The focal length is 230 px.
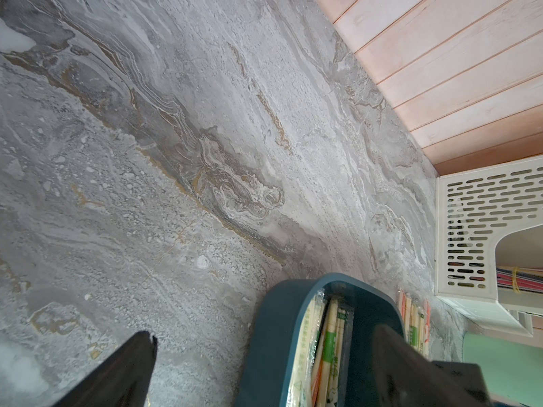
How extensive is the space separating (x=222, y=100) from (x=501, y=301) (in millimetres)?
547

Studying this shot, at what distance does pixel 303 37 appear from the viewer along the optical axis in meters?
0.30

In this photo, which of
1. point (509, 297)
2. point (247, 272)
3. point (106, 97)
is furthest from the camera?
point (509, 297)

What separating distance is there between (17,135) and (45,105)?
23mm

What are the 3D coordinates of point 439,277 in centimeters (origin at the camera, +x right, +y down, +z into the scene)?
(32.8, 13.7, 45.9)

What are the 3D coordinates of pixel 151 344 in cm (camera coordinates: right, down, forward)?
(-5.0, 5.5, 9.1)

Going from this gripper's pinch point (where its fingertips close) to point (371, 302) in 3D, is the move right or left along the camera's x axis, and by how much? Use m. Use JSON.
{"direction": "right", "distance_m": 0.107}

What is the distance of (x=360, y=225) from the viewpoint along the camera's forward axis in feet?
1.08

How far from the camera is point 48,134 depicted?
0.14m

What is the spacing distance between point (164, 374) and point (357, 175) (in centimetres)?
31.3

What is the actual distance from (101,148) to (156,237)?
0.223 feet

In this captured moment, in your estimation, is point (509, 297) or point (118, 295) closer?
point (118, 295)

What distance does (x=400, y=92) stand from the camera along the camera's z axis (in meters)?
0.46

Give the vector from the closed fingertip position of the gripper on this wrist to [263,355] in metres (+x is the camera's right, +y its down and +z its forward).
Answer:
(-0.002, 0.055, 0.075)

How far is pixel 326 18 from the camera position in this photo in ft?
1.13

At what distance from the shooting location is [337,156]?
12.47 inches

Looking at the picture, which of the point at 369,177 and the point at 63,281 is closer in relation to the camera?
the point at 63,281

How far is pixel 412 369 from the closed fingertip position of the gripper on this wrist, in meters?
0.05

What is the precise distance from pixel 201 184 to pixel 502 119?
58.1 centimetres

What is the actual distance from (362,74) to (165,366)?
17.71 inches

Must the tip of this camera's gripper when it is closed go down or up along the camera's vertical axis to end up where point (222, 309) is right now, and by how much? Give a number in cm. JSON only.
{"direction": "down", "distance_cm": 3.0}

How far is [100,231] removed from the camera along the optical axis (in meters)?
0.14

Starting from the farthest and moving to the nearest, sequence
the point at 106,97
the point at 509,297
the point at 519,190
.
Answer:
the point at 519,190
the point at 509,297
the point at 106,97

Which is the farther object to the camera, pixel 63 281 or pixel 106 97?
pixel 106 97

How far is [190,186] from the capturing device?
7.31 inches

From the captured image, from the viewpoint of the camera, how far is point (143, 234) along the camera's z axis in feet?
0.52

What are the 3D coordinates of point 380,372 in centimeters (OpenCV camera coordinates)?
(4.3, 6.3, 9.1)
